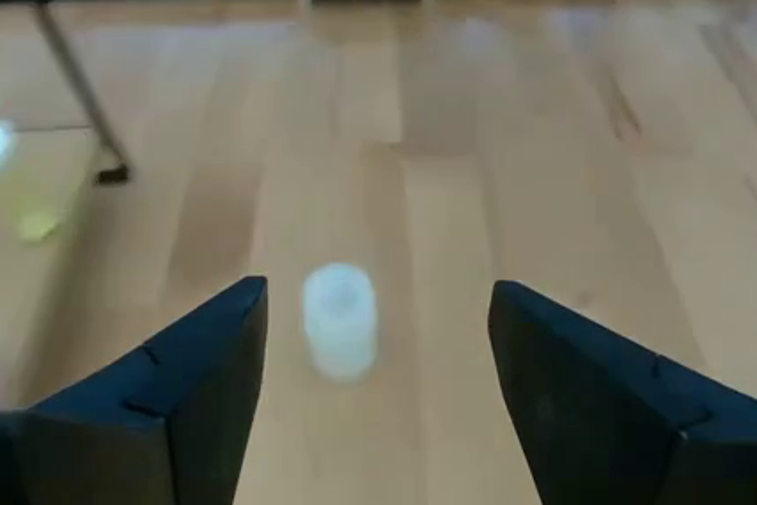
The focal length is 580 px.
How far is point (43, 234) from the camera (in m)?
0.292
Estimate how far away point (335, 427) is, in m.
0.274
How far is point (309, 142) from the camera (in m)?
0.392
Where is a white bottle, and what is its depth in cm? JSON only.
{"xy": [337, 296], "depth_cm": 25.7}
